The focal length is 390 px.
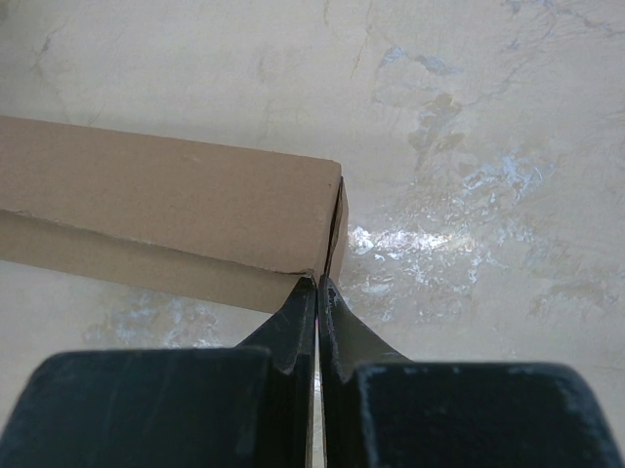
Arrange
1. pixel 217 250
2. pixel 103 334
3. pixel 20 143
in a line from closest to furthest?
pixel 217 250 → pixel 20 143 → pixel 103 334

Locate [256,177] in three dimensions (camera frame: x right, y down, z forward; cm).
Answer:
(-2.5, -2.4, 15.1)

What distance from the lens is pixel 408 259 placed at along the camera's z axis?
13.00 inches

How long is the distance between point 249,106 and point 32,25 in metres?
0.242

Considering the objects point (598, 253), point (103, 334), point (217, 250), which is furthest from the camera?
point (103, 334)

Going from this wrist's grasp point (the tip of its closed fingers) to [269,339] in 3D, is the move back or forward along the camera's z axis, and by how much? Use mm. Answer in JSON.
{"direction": "back", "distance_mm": 63}

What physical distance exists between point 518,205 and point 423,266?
0.097 meters

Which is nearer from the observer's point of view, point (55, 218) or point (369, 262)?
point (55, 218)

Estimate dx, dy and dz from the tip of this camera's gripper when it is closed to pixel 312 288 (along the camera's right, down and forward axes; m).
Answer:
(-0.001, -0.002, -0.018)

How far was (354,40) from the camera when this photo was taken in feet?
1.157

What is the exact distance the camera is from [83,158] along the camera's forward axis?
0.160 m

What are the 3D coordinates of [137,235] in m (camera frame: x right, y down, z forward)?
(-0.067, -0.002, 0.139)

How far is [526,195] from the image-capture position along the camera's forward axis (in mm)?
327

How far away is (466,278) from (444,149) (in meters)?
0.114

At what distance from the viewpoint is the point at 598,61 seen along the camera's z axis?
0.333 metres

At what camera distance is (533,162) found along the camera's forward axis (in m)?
0.329

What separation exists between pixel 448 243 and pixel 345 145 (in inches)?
4.91

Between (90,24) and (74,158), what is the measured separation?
1.008ft

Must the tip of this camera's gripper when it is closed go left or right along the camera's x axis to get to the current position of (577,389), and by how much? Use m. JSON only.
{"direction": "right", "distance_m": 0.023}

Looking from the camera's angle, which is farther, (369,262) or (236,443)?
(369,262)

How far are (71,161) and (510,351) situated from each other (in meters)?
0.331

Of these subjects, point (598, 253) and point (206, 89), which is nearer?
point (598, 253)

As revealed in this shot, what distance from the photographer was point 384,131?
1.124ft

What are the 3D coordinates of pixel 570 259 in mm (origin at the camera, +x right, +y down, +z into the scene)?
(211, 17, 320)

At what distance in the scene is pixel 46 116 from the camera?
14.60 inches

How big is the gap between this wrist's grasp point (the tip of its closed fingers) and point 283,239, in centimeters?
2.5

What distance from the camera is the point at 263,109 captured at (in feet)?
1.159
